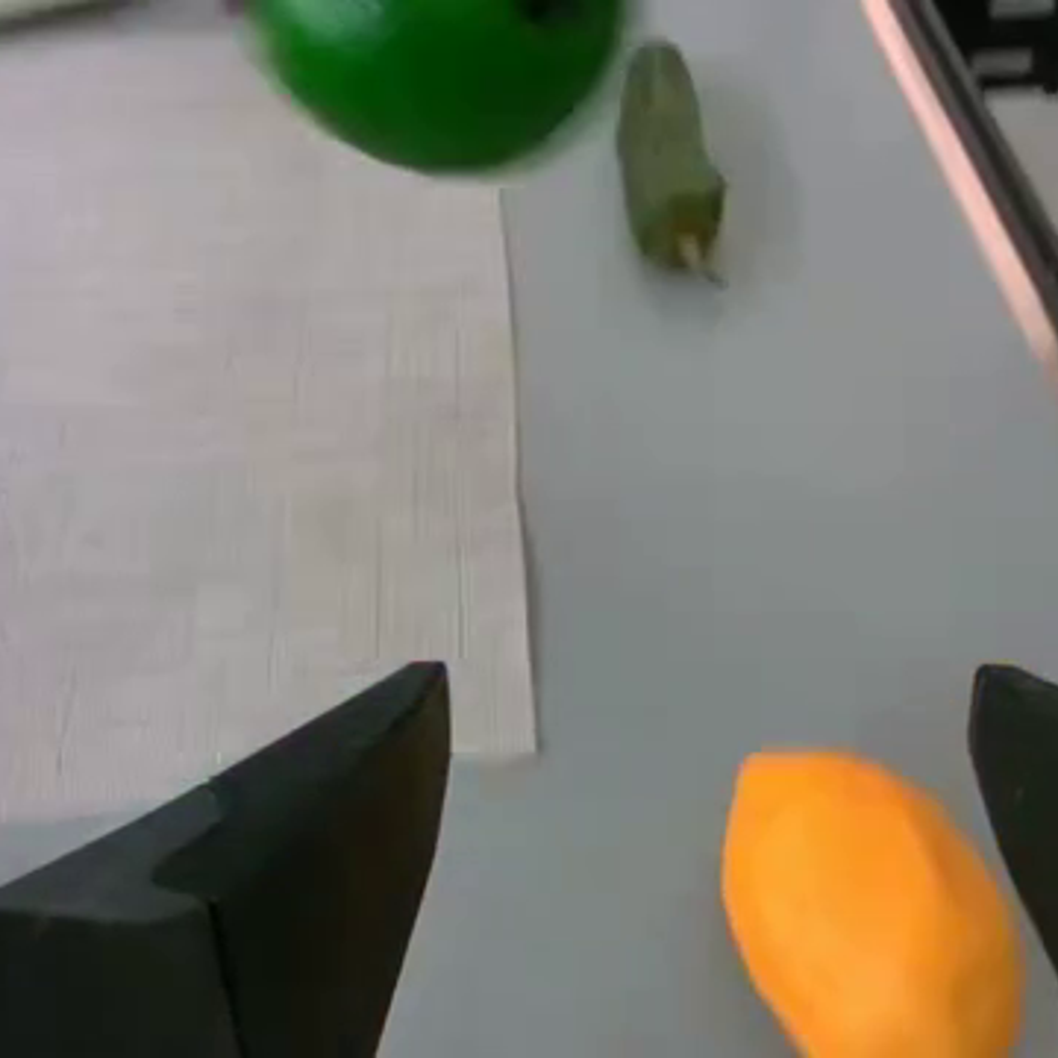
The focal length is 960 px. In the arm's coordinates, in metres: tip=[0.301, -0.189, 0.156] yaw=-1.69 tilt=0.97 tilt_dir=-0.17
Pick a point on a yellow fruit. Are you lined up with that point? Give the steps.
Yellow fruit: pixel (865, 906)
Going straight down, the gripper lands at: (634, 970)
Error right in the picture ≈ 0.042 m
Error up in the picture ≈ 0.002 m
Picture right, in the arm's axes = (cos(yaw), sin(yaw)) = (cos(-1.69), sin(-1.69)) = (-0.119, -0.993)
Picture up, in the arm's axes = (-sin(yaw), cos(yaw)) = (0.993, -0.119)
Move = error right × picture right + error up × picture up = 0.042 × (-0.119, -0.993) + 0.002 × (0.993, -0.119) = (-0.003, -0.042) m
New position = tip + move = (0.301, -0.189) + (-0.003, -0.042) = (0.298, -0.231) m
Length of the move = √((-0.003)² + (-0.042)²) = 0.042 m
Lined up (within 0.02 m)? 0.042 ≥ 0.02, so no
